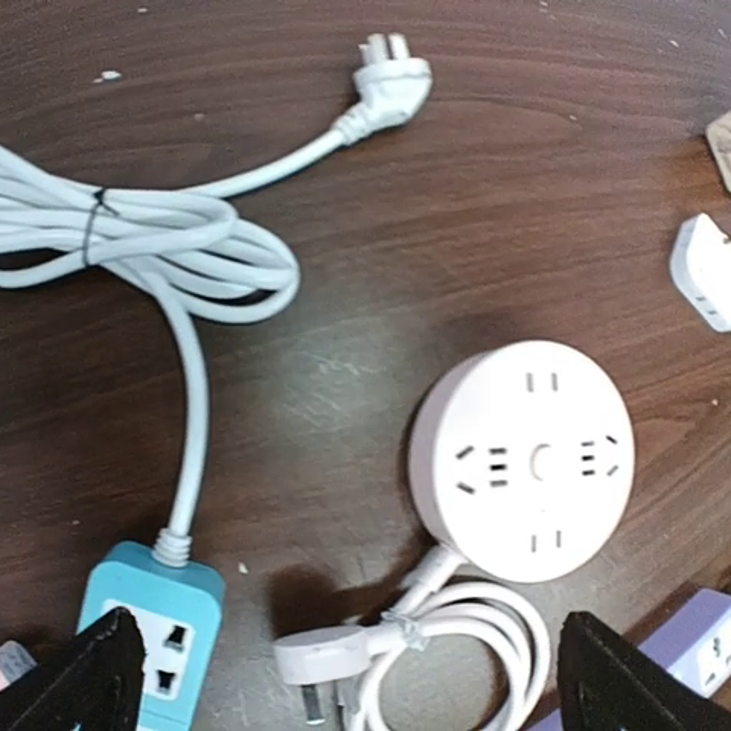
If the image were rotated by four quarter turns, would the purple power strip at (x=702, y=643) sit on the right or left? right
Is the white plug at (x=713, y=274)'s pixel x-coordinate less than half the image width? no
